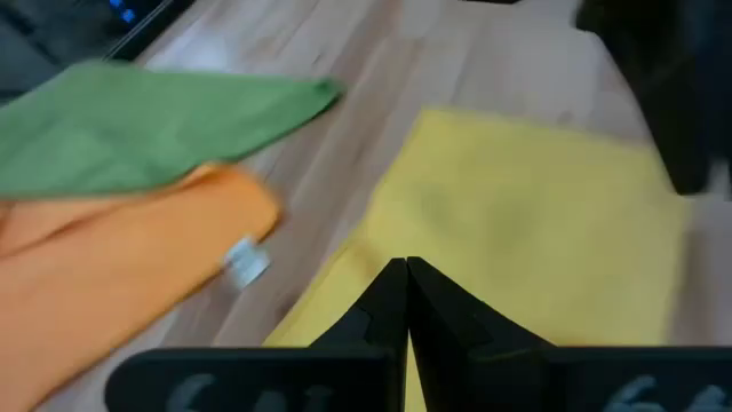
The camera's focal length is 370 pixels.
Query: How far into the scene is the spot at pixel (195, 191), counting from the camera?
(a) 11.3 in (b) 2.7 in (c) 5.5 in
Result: (a) 11.3 in
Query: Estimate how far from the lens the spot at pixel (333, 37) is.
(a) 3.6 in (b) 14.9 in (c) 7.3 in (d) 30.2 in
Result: (b) 14.9 in
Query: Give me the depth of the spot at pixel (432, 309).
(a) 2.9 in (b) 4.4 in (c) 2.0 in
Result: (a) 2.9 in
